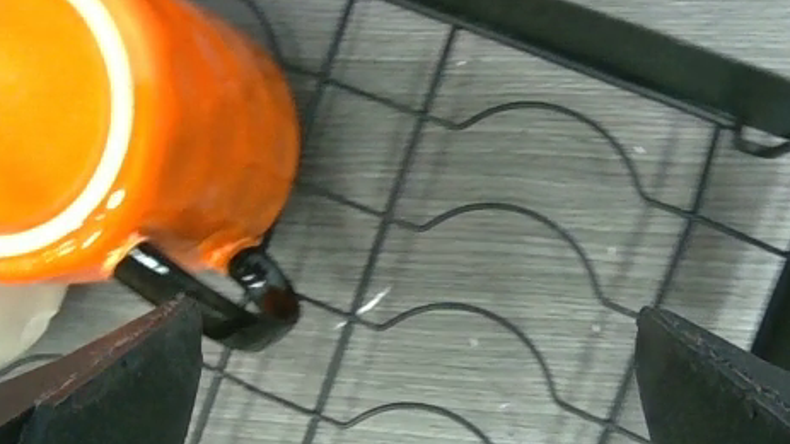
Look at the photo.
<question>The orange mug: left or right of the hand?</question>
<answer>Left.</answer>
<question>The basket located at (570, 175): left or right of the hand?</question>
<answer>Right.</answer>
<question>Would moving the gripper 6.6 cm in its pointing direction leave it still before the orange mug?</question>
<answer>Nope.</answer>
